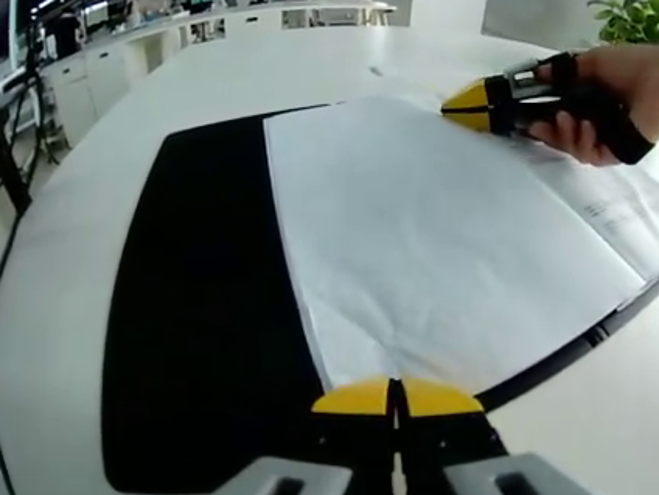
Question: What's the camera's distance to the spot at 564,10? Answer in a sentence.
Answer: Along the camera's viewing axis, the spot at 564,10 is 169.9 cm out.

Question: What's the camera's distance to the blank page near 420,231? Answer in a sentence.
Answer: Along the camera's viewing axis, the blank page near 420,231 is 18.2 cm out.

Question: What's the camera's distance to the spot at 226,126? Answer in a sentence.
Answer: Along the camera's viewing axis, the spot at 226,126 is 30.9 cm out.

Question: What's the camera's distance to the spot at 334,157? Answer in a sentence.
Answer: Along the camera's viewing axis, the spot at 334,157 is 24.6 cm out.

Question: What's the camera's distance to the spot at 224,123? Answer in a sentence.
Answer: Along the camera's viewing axis, the spot at 224,123 is 31.5 cm out.

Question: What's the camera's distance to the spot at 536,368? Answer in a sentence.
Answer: Along the camera's viewing axis, the spot at 536,368 is 11.8 cm out.

